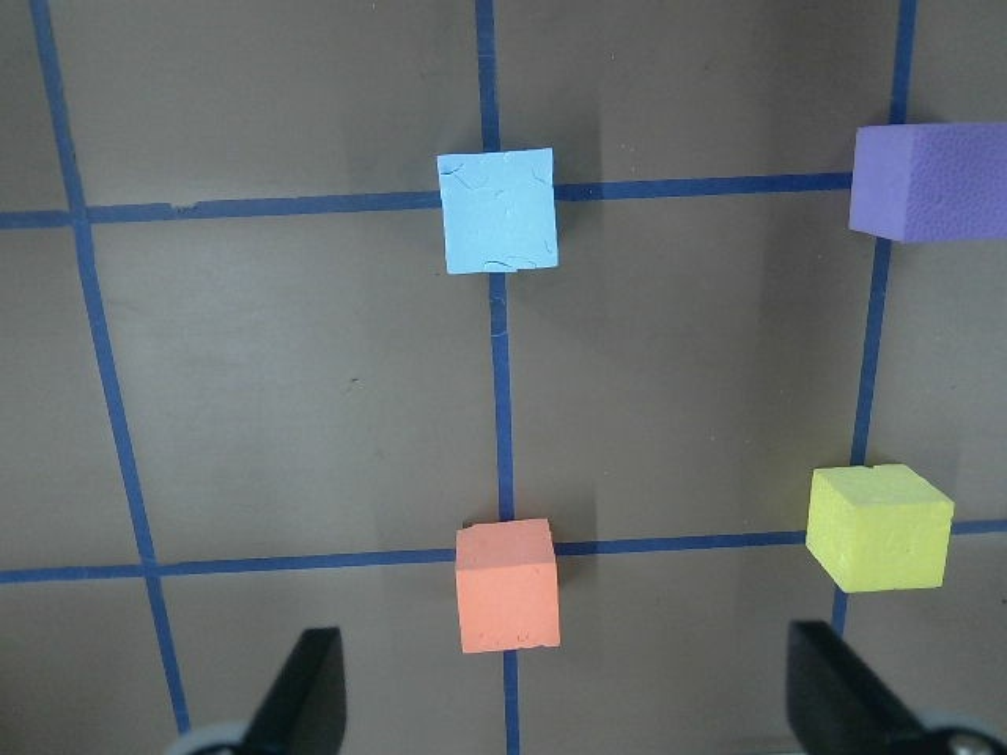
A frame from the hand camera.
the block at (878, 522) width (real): 84 mm.
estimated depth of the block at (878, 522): 436 mm.
